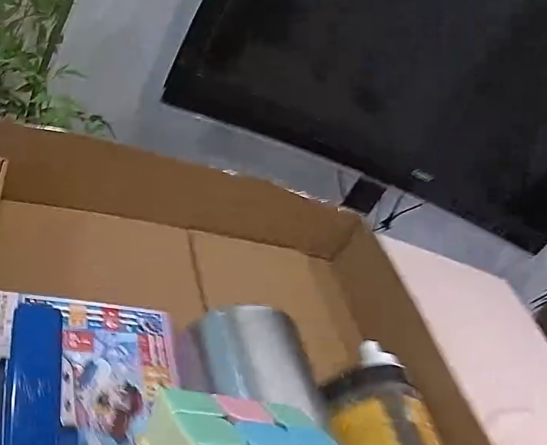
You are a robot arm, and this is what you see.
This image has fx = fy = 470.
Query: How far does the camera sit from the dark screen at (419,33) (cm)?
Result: 78.6 cm
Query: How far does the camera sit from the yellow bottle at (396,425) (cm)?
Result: 26.2 cm
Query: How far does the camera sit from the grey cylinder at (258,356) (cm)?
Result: 26.3 cm
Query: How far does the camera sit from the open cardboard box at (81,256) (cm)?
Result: 36.3 cm
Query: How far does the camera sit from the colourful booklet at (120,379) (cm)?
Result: 25.2 cm
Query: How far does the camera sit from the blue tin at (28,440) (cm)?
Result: 16.5 cm
